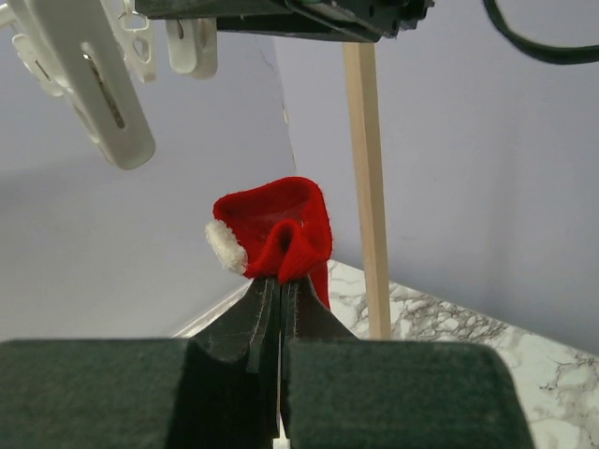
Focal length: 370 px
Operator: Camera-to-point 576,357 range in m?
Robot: 0.494 meters
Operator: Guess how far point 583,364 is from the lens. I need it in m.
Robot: 0.484 meters
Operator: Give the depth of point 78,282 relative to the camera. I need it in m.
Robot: 0.527 meters
